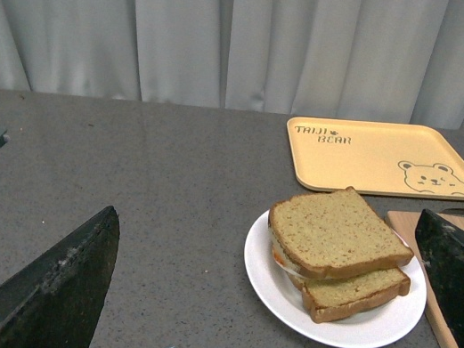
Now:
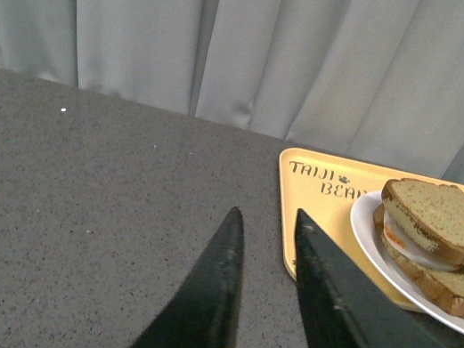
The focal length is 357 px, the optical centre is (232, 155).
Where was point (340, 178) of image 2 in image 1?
[331, 132]
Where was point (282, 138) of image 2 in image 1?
[288, 113]
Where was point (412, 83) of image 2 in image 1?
[370, 59]
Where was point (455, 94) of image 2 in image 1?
[401, 62]
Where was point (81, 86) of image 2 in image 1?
[144, 100]
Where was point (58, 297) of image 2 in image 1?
[173, 205]
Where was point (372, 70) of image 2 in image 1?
[340, 55]
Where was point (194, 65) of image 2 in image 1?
[220, 72]
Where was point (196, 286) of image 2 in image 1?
on the gripper
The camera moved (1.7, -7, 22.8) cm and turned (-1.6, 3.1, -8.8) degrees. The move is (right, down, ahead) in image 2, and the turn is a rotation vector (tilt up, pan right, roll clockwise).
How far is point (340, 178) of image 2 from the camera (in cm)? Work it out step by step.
Same point in image 1: (331, 132)
Lens distortion: small
Corrected for the turn = (331, 132) rotated by (1.6, -3.1, 8.8) degrees = (314, 136)
Disparity in y = 136 - 178 = -42 px
Pixels from centre = 136 - 155 = -19 px
Depth = (focal length * move down - pixels from centre * move ahead) / disparity = (357 * (-7) - (-19) * 22.8) / (-42) = (-2499 - (-433.2)) / (-42) = -2065.8 / (-42) = 49.2 cm
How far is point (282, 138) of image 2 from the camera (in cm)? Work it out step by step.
Same point in image 1: (288, 113)
Lens distortion: small
Corrected for the turn = (288, 113) rotated by (1.6, -3.1, 8.8) degrees = (275, 111)
Disparity in y = 111 - 138 = -27 px
Pixels from centre = 111 - 155 = -44 px
Depth = (focal length * move down - pixels from centre * move ahead) / disparity = (357 * (-7) - (-44) * 22.8) / (-27) = (-2499 - (-1003.2)) / (-27) = -1495.8 / (-27) = 55.4 cm
